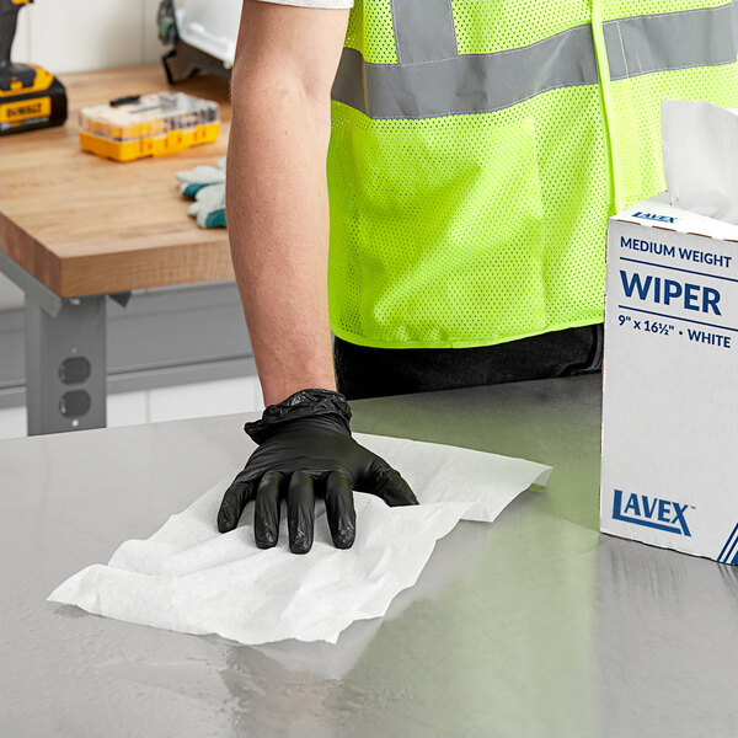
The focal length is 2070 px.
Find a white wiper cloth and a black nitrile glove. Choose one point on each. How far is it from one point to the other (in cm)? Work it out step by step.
White wiper cloth: pixel (285, 578), depth ≈ 141.6 cm
Black nitrile glove: pixel (309, 471), depth ≈ 150.4 cm
Offset in the image plane ≈ 7.0 cm
Depth offset = 150.4 − 141.6 = 8.8 cm
Total distance = √(offset in the image plane² + depth offset²) = √(7.0² + 8.8²) = 11.2 cm
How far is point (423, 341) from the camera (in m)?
1.72
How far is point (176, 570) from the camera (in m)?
1.43
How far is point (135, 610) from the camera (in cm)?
139.1
